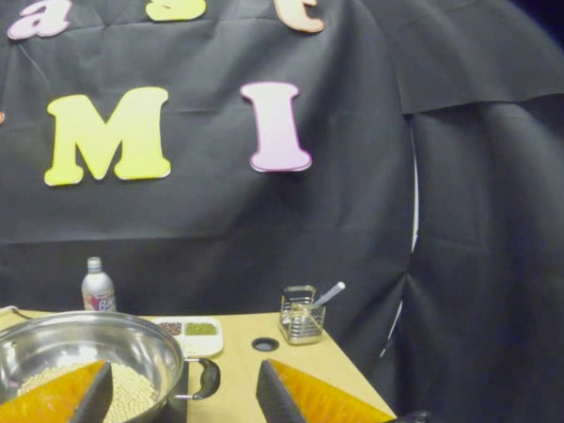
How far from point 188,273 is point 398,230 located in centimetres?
64.1

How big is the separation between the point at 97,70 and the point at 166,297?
79.5 cm

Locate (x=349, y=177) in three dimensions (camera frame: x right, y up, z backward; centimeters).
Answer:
(19.8, 11.3, -85.5)

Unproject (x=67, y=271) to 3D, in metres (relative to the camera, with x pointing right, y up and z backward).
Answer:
(-0.579, -0.178, -0.657)

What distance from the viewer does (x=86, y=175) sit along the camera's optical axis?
2.227 ft

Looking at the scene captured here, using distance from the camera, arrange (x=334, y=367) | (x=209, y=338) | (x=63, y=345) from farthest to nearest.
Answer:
(x=209, y=338)
(x=334, y=367)
(x=63, y=345)

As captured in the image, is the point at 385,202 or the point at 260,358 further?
the point at 385,202

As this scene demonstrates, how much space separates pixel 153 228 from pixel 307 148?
0.487 m

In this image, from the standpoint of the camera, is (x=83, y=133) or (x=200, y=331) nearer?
(x=200, y=331)

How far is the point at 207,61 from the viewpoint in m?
0.772

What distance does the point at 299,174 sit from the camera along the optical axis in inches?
32.29

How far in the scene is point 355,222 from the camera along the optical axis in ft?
2.825

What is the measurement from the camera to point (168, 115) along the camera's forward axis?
0.744 metres

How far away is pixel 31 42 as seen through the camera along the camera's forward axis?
0.578 m

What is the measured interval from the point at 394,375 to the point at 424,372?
6.04 inches

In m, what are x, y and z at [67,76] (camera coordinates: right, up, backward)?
(-0.573, 0.493, -0.643)

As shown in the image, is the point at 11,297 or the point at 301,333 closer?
the point at 301,333

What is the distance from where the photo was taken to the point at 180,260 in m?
0.750

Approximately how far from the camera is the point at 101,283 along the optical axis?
0.462 metres

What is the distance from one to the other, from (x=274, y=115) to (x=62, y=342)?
77.6 cm

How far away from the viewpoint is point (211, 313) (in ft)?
2.554

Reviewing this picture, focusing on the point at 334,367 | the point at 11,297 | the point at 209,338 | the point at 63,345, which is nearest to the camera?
the point at 63,345

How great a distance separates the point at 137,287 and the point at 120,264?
0.280 feet
